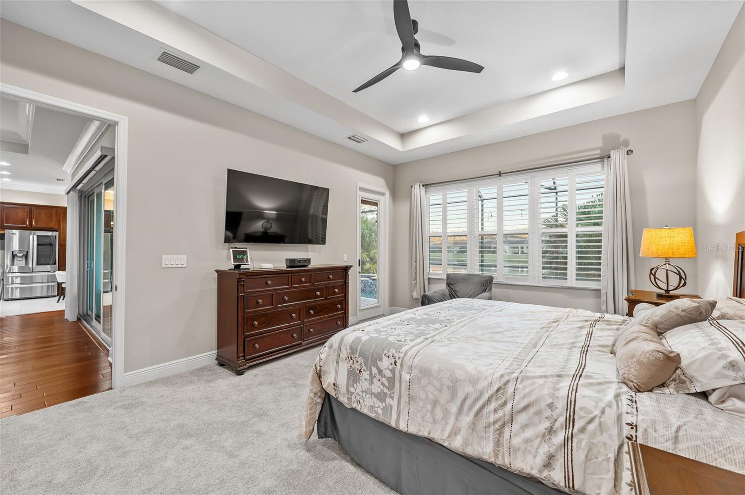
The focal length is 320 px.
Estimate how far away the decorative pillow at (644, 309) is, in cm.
237.5
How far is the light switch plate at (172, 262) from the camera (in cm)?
306.2
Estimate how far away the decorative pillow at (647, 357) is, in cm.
117.3
